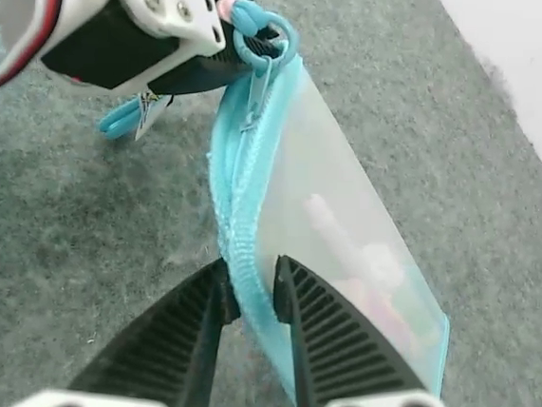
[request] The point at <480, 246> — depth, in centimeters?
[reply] 33.4 cm
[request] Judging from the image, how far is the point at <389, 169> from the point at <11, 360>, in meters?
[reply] 0.260 m
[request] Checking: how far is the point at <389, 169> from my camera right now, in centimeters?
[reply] 32.4 cm
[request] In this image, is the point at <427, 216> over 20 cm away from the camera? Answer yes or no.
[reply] yes
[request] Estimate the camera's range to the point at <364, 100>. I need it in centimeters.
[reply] 34.0 cm
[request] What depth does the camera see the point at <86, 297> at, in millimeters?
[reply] 213 mm
